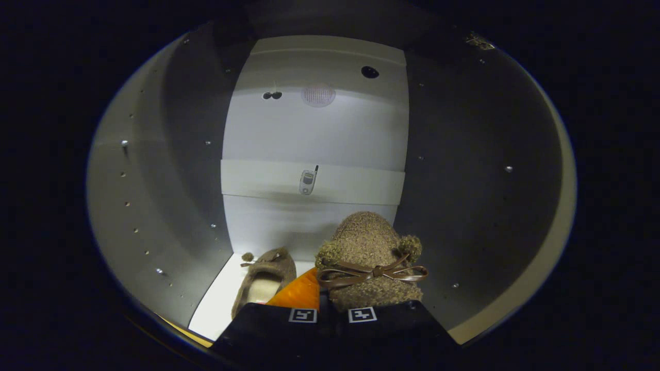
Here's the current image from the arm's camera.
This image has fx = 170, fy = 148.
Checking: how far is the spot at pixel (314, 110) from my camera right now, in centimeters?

25.5cm

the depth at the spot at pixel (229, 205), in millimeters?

277mm

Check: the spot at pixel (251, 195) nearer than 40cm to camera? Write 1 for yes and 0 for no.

1

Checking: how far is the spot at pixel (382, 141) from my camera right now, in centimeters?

27.8cm

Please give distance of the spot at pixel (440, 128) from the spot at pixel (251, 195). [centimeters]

32.8cm

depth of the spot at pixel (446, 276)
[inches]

5.9in

